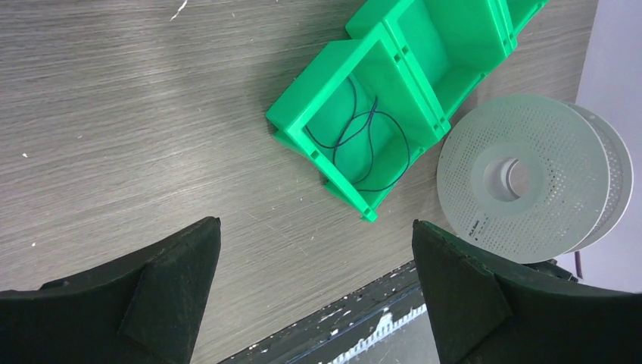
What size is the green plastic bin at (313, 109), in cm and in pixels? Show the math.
Physical size ~ 12.0 cm
Opposite edges: (318, 168), (409, 69)
Size in pixels = sqrt((409 - 318)**2 + (168 - 69)**2) = 134 px
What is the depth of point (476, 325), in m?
0.09
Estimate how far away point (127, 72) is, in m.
0.25
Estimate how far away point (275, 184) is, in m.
0.35
